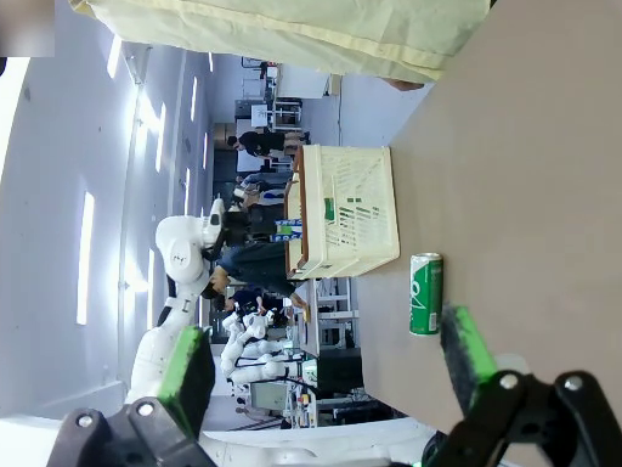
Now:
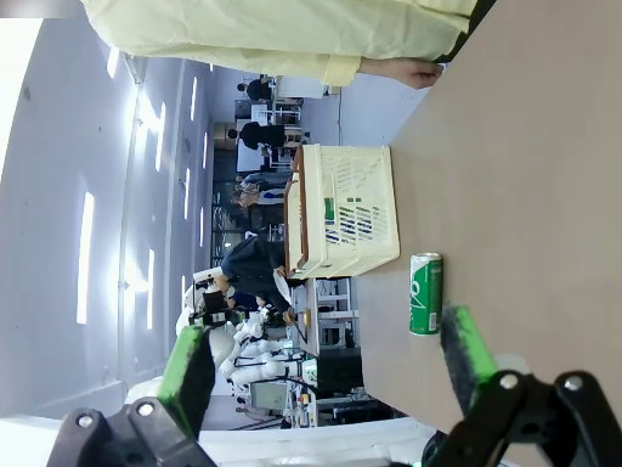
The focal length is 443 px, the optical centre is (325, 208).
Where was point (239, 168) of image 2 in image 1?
[240, 168]
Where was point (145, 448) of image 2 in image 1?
on the gripper
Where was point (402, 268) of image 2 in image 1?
[402, 268]
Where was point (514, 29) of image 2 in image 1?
[513, 30]
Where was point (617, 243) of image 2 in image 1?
[616, 243]
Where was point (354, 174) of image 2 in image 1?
[354, 174]
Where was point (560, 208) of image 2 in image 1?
[560, 208]
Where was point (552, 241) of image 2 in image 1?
[551, 241]
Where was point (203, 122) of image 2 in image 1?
[203, 122]
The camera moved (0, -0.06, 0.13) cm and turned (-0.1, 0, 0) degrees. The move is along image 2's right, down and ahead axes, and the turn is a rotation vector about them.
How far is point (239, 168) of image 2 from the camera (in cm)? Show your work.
In image 1: (240, 168)
Lens distortion: small
With the camera's turn undone = (240, 168) rotated by (0.1, 0, 0) degrees = (240, 167)
Parallax in x = 240 − 239 = 1 px, too small to triangulate
Depth ≈ 478.0 cm
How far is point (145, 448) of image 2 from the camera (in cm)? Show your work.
In image 1: it moves with the camera, so can't triangulate
Depth ≈ 8.9 cm
